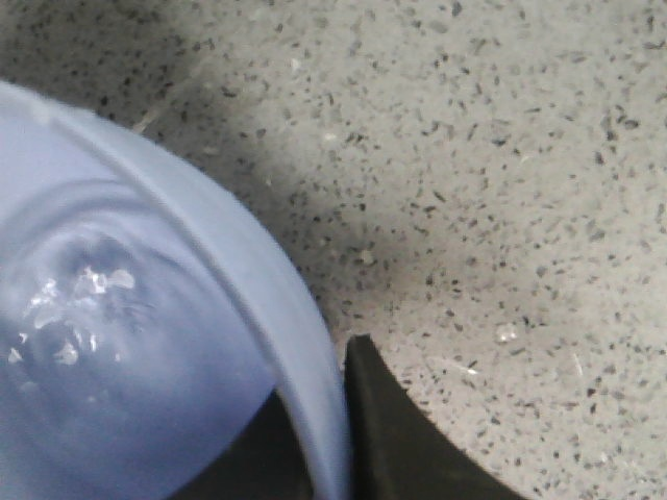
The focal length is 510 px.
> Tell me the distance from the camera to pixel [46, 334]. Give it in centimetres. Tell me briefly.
Depth: 15.7 centimeters.
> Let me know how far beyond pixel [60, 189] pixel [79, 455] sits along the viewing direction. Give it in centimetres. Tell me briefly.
Close to 2.5 centimeters.
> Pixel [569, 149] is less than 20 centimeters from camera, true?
yep
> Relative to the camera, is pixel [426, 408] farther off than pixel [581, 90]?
yep
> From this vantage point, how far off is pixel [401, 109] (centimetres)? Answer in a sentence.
That's 13.3 centimeters.
